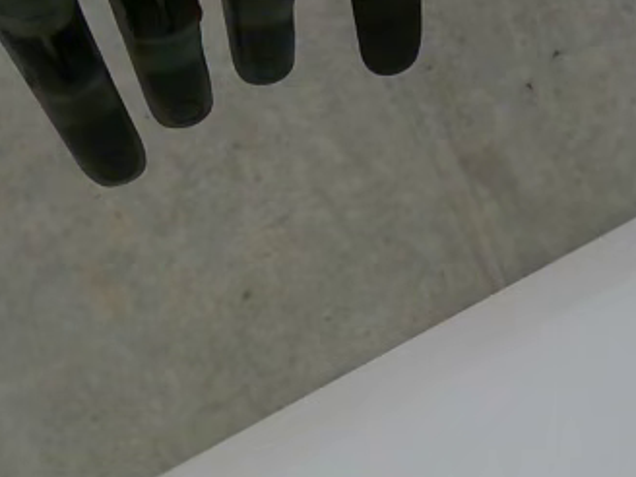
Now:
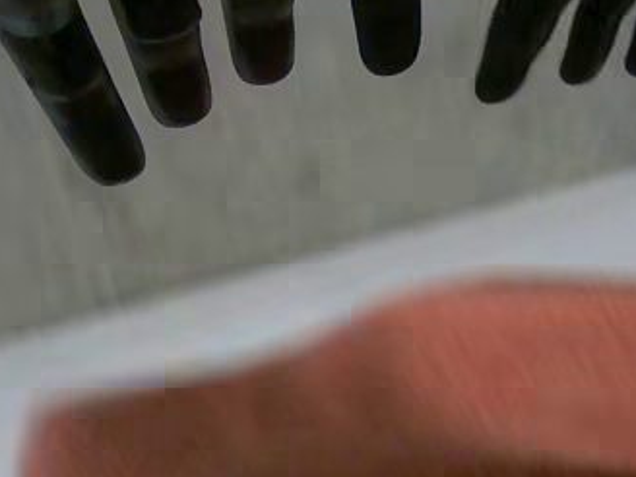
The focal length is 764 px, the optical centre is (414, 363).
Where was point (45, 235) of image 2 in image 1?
[457, 224]
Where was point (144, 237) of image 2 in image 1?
[532, 209]
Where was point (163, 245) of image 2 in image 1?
[548, 213]
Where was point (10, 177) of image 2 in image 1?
[424, 181]
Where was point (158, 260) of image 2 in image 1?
[546, 227]
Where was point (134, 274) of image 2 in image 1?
[529, 243]
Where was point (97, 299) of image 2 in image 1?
[504, 271]
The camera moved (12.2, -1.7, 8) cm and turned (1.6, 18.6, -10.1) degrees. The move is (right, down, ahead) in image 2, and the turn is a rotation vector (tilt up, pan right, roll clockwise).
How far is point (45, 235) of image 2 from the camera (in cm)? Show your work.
Same point in image 1: (457, 224)
Lens distortion: small
Corrected for the turn = (457, 224) rotated by (-1.6, -18.6, 10.1) degrees = (229, 230)
Disparity in x = 229 - 45 = 184 px
Pixels from centre = 229 - 414 = -185 px
Depth = (focal length * move right - pixels from centre * move ahead) / disparity = (764 * 12.2 - (-185) * 8) / 184 = (9320.8 - (-1480)) / 184 = 10800.8 / 184 = 58.7 cm
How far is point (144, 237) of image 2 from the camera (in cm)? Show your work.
Same point in image 1: (532, 209)
Lens distortion: small
Corrected for the turn = (532, 209) rotated by (-1.6, -18.6, 10.1) degrees = (306, 232)
Disparity in x = 306 - 144 = 162 px
Pixels from centre = 306 - 414 = -108 px
Depth = (focal length * move right - pixels from centre * move ahead) / disparity = (764 * 12.2 - (-108) * 8) / 162 = (9320.8 - (-864)) / 162 = 10184.8 / 162 = 62.9 cm
